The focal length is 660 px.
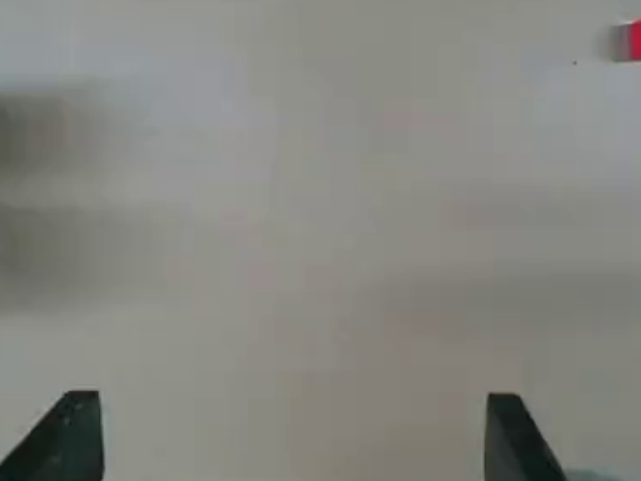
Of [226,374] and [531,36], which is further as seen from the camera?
[226,374]

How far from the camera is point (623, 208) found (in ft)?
1.944

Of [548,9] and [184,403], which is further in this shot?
[184,403]

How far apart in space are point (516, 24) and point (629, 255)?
0.235m

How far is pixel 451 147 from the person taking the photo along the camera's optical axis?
1.923 feet

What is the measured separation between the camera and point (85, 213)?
597mm

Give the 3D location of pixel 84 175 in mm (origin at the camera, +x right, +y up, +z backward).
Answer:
(-212, 59, -592)

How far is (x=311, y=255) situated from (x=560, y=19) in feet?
1.006

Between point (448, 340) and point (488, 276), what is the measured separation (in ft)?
0.230

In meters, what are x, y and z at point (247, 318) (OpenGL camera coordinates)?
(-0.066, -0.070, -0.610)

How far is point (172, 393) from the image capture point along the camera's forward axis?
0.620 m

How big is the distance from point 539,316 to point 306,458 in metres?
0.251

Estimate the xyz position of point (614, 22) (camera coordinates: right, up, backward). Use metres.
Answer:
(0.263, 0.194, -0.569)

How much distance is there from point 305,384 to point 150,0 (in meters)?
0.373

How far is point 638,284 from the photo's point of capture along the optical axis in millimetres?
602

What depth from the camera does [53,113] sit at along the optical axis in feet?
1.915

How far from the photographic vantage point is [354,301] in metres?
0.607

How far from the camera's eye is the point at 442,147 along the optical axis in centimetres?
58.6

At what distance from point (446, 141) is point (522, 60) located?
0.327 feet

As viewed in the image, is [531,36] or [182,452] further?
[182,452]

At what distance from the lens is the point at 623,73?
0.575 meters
